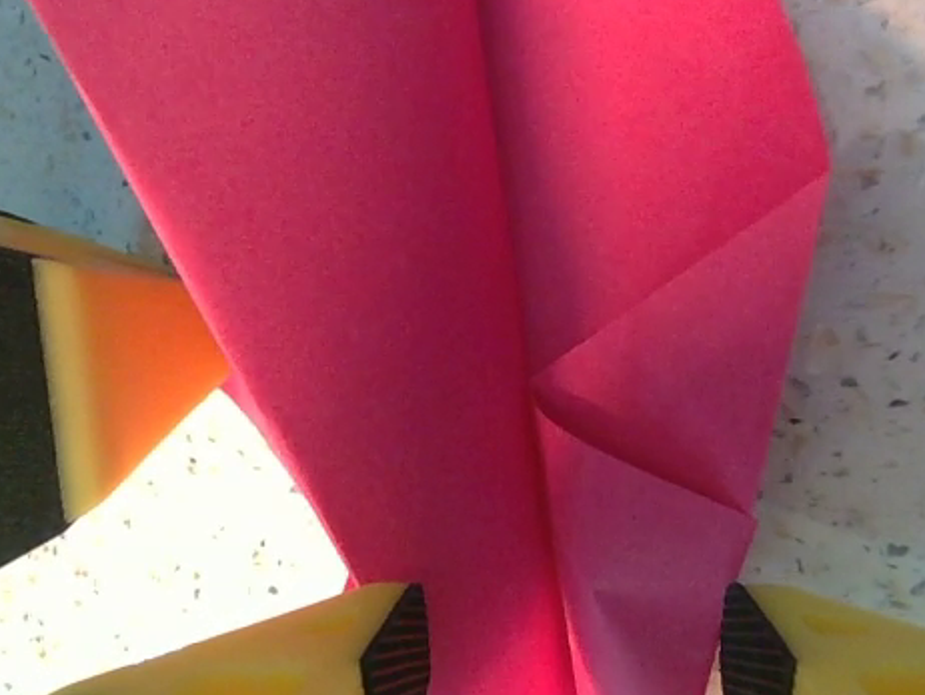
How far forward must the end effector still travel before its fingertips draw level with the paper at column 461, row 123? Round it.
0.04 meters
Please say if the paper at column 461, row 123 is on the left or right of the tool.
left
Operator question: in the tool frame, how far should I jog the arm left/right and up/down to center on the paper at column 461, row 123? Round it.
0.01 meters to the left, 0.05 meters up
